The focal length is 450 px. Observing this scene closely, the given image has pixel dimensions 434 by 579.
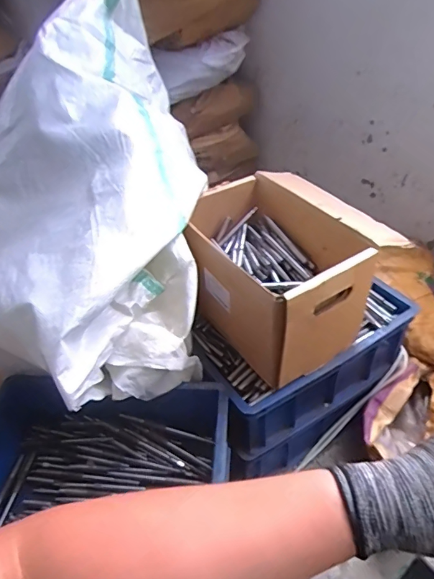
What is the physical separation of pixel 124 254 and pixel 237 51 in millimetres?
844

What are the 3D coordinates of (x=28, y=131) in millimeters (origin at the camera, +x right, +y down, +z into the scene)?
(-305, -255, 714)

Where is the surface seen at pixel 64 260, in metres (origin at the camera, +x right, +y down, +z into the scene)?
(-0.210, -0.040, 0.608)

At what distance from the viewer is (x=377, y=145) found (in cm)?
115.3

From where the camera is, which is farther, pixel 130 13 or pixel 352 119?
pixel 352 119

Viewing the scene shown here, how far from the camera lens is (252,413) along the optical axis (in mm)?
701

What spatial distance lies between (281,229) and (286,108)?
2.209 ft

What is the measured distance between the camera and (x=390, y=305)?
0.862m

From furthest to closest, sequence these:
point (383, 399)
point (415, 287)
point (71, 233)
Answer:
point (415, 287)
point (383, 399)
point (71, 233)

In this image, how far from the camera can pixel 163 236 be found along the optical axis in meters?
0.638

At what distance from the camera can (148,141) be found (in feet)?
2.322

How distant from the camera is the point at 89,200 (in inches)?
25.65

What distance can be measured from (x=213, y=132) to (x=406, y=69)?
1.783ft

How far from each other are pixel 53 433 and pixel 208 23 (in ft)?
3.554

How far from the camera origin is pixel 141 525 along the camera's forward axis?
0.289 meters

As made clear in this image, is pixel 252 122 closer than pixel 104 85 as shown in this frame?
No

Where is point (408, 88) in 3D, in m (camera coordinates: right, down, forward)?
(0.424, -0.446, 1.034)

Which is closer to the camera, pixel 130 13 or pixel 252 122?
pixel 130 13

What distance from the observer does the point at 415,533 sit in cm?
27.9

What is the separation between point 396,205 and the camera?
1.198 metres

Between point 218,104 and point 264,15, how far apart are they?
252 mm

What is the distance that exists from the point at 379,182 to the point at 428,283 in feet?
1.055

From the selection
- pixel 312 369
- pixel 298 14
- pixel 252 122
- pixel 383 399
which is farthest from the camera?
pixel 252 122
